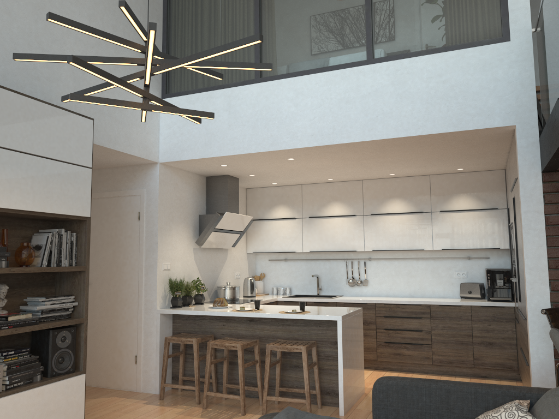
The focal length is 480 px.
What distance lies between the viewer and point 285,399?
4.19 metres

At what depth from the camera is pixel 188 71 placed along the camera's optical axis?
521 cm

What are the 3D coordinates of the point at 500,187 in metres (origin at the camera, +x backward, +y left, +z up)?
(-5.78, -2.64, 0.26)

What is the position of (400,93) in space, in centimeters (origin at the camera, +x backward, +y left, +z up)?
(-425, -107, 102)

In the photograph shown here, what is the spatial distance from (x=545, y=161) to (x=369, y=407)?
2.59 meters

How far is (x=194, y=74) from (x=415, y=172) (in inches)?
112

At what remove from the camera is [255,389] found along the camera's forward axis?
4.54 meters

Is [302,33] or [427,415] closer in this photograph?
[427,415]

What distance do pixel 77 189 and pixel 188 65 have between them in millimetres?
2106

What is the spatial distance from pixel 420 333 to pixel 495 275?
3.59 ft

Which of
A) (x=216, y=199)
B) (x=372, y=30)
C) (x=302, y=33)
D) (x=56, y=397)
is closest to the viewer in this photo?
(x=56, y=397)

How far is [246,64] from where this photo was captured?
2132 mm

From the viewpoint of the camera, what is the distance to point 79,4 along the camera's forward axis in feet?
13.9

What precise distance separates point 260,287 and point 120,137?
10.7 feet

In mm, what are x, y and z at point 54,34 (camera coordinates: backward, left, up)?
(-3977, 1850, 1442)

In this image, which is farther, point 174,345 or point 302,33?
point 174,345

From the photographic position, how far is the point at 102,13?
452 centimetres

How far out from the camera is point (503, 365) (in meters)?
5.35

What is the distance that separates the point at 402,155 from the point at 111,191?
319 cm

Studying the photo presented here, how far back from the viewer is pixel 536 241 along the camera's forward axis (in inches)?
147

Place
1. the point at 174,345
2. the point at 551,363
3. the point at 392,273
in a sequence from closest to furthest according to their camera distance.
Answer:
the point at 551,363, the point at 174,345, the point at 392,273

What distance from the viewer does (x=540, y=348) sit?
12.0 feet

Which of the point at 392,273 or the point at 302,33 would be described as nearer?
the point at 302,33
